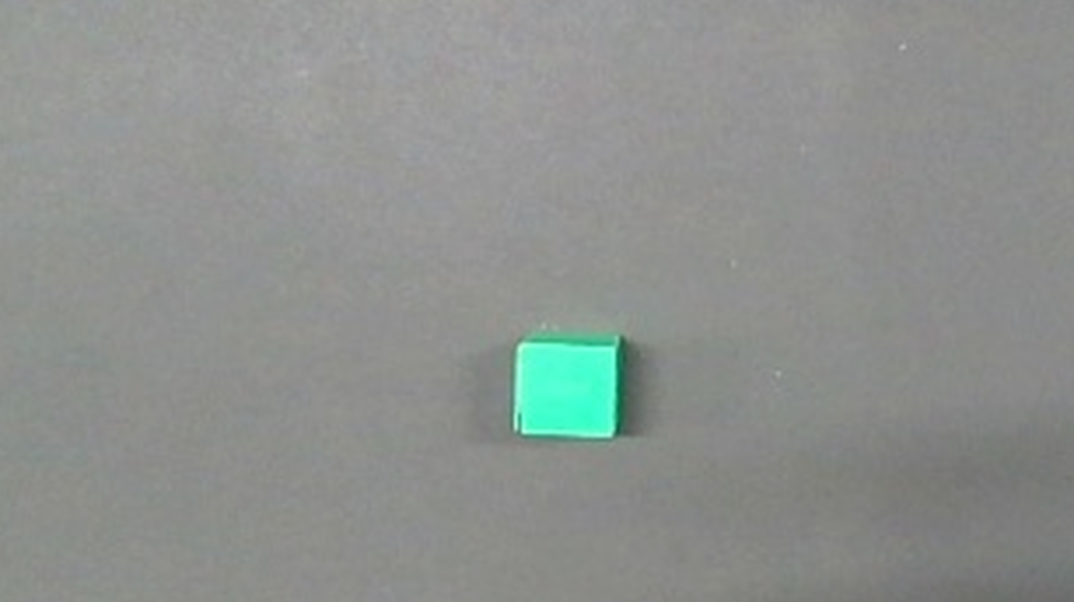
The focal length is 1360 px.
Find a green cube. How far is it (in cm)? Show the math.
Location: (568, 369)
Opposite edges: (564, 434), (570, 333)
Apparent span = √((570 - 564)² + (434 - 333)²) = 101 px
True span ≈ 4.0 cm
Distance from the camera = focal length · true span / apparent span = 1360 · 4.0 / 101 = 53.9 cm
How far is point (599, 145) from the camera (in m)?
0.53
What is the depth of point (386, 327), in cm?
54.1
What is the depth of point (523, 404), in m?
0.54
